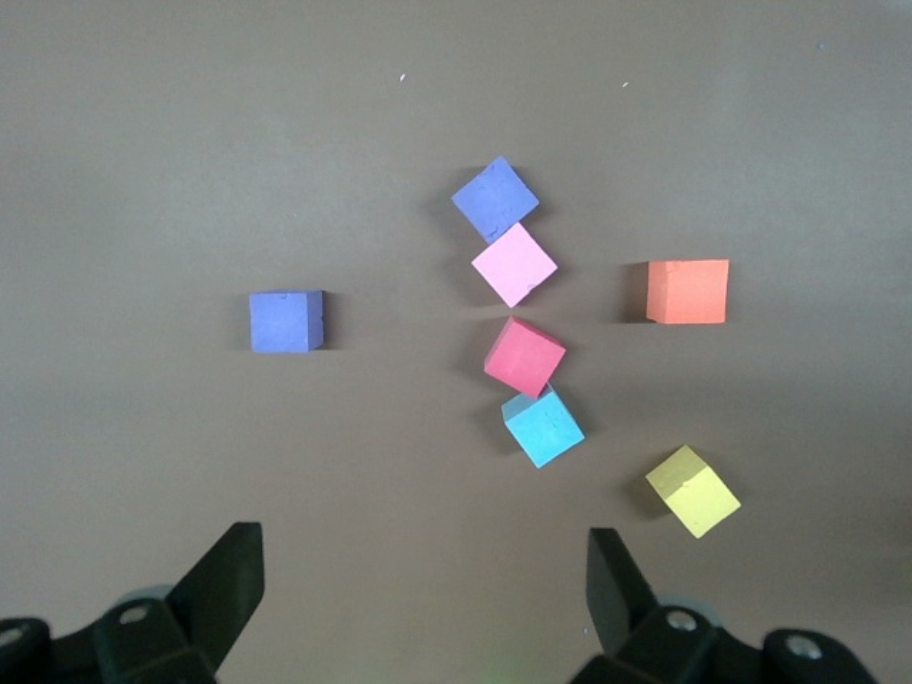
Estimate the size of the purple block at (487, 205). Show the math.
Physical span: about 6.0 cm
Edges: (470, 220), (520, 180)
Apparent span = sqrt((520 - 470)^2 + (220 - 180)^2) = 64 px
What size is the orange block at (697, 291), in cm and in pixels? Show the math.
Physical span: about 7.4 cm
Edges: (649, 291), (726, 291)
Apparent span = 726 - 649 = 77 px
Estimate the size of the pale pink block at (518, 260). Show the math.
Physical span: about 5.9 cm
Edges: (491, 284), (538, 244)
Apparent span = sqrt((538 - 491)^2 + (284 - 244)^2) = 62 px
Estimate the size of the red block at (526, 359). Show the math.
Physical span: about 6.5 cm
Edges: (496, 342), (552, 373)
Apparent span = sqrt((552 - 496)^2 + (373 - 342)^2) = 64 px
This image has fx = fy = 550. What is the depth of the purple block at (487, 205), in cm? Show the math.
Distance = focal length * physical span / apparent span = 550 * 6.0 / 64 = 51.6 cm
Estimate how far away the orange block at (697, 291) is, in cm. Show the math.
Distance = focal length * physical span / apparent span = 550 * 7.4 / 77 = 52.9 cm
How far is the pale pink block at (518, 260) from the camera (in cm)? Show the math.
Distance = focal length * physical span / apparent span = 550 * 5.9 / 62 = 52.3 cm
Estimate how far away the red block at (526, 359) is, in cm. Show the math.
Distance = focal length * physical span / apparent span = 550 * 6.5 / 64 = 55.9 cm
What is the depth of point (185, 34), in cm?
56.3
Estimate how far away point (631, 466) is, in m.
0.635
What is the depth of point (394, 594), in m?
0.668
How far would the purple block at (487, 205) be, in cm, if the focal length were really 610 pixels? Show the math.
Distance = focal length * physical span / apparent span = 610 * 6.0 / 64 = 57.2 cm
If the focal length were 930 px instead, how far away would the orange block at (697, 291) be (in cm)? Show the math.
Distance = focal length * physical span / apparent span = 930 * 7.4 / 77 = 89.4 cm
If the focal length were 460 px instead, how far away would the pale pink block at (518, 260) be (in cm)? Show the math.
Distance = focal length * physical span / apparent span = 460 * 5.9 / 62 = 43.8 cm
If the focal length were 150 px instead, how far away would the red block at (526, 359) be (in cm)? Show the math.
Distance = focal length * physical span / apparent span = 150 * 6.5 / 64 = 15.2 cm
